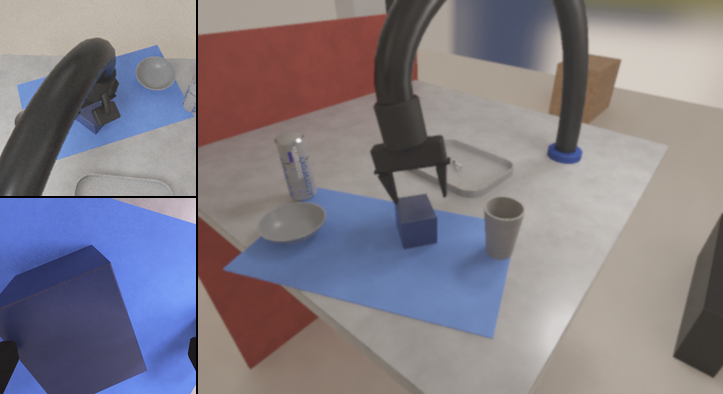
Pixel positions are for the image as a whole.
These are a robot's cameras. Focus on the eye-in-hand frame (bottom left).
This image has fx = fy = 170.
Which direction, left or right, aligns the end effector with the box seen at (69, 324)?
Left.

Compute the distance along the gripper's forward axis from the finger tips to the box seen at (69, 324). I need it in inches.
Approx. 0.3 in.

